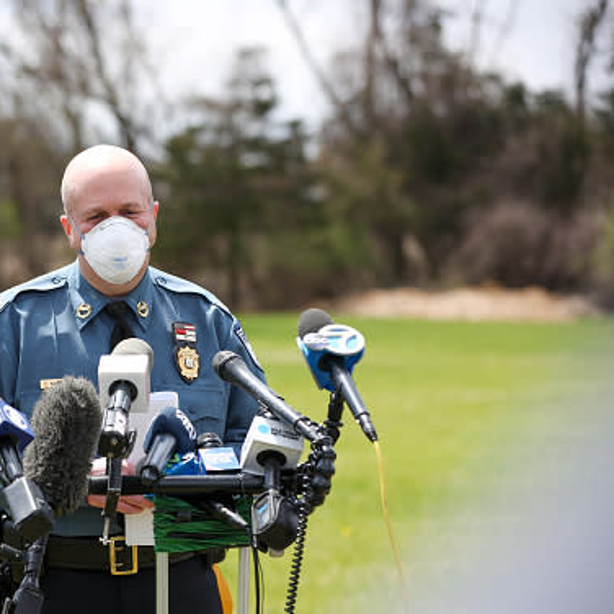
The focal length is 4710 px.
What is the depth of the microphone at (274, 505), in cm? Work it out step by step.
Edge pixels: (273, 417), (266, 551)
Physical span across the line of sight ~ 21.1 cm
Apparent span = sqrt((273 - 266)**2 + (551 - 417)**2) = 134 px
Distance = focal length * physical span / apparent span = 4710 * 21.1 / 134 = 741.6 cm
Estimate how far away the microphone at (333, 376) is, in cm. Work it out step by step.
Edge pixels: (315, 308), (377, 443)
Physical span across the line of sight ~ 23.3 cm
Apparent span = sqrt((377 - 315)**2 + (443 - 308)**2) = 149 px
Distance = focal length * physical span / apparent span = 4710 * 23.3 / 149 = 736.5 cm
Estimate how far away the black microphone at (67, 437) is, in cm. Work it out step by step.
Edge pixels: (82, 378), (55, 515)
Physical span across the line of sight ~ 21.7 cm
Apparent span = sqrt((82 - 55)**2 + (515 - 378)**2) = 140 px
Distance = focal length * physical span / apparent span = 4710 * 21.7 / 140 = 730.0 cm
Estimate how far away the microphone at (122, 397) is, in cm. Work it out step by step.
Edge pixels: (125, 339), (125, 456)
Physical span across the line of sight ~ 18.4 cm
Apparent span = 456 - 339 = 117 px
Distance = focal length * physical span / apparent span = 4710 * 18.4 / 117 = 740.7 cm
